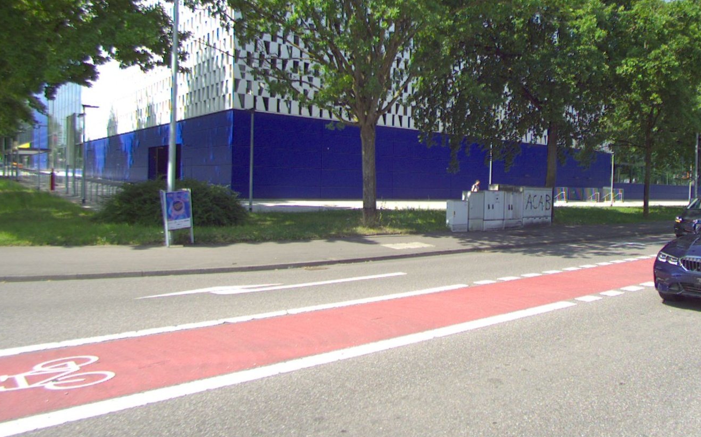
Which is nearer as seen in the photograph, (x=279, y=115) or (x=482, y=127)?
(x=482, y=127)

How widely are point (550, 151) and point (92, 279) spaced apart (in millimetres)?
19335

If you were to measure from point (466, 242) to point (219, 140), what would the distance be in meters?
19.1

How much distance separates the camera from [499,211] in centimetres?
1983

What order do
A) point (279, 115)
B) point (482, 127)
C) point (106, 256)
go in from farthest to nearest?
point (279, 115) → point (482, 127) → point (106, 256)

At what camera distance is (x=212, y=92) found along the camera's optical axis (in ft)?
101

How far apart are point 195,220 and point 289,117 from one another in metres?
16.0

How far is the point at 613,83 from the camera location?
23180 mm

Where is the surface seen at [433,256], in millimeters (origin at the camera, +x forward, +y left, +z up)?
(13104, -2077, -896)

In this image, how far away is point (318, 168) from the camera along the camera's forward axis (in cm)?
3233

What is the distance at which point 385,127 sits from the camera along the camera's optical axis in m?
35.1

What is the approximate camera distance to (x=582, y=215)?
1100 inches

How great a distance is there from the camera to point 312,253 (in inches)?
489

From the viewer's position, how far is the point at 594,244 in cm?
1602

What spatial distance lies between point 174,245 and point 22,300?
5.33m

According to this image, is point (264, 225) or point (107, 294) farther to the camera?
point (264, 225)

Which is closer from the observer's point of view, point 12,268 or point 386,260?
point 12,268

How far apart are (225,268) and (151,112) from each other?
1327 inches

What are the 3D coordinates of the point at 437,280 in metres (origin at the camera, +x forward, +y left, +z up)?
(9.30, -1.54, -1.05)

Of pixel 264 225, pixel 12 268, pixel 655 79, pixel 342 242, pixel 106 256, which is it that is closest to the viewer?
pixel 12 268

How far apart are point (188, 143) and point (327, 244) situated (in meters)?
23.4

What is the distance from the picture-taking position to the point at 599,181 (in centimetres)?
5137

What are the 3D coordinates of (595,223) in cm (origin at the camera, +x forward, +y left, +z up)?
(2334, -1112, -24)
